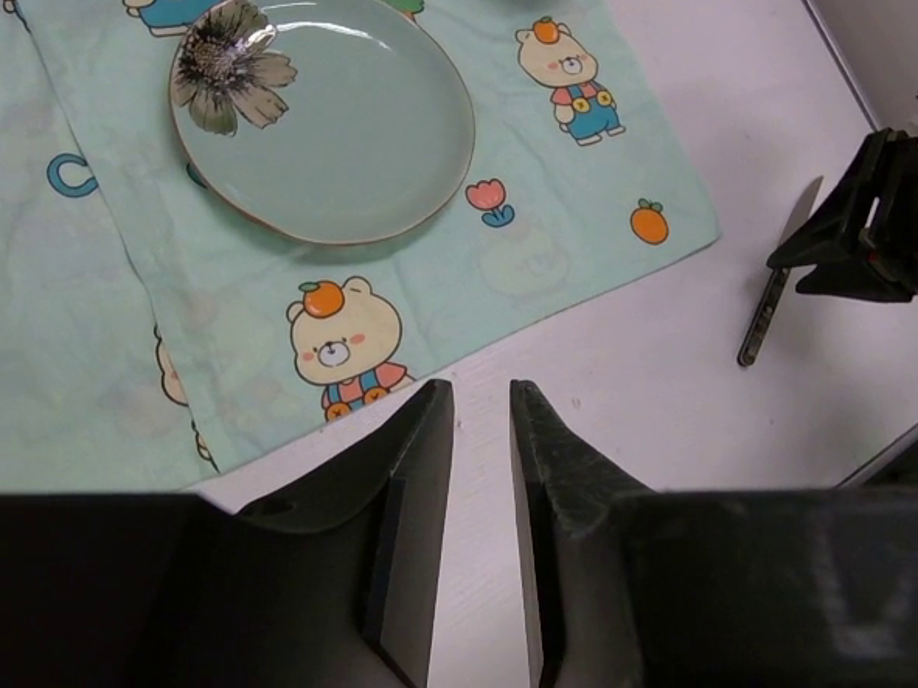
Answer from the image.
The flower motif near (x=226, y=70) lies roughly 0.353 m from the fingertips.
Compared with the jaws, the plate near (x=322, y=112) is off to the left.
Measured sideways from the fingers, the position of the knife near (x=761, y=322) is 0.226 m to the right.
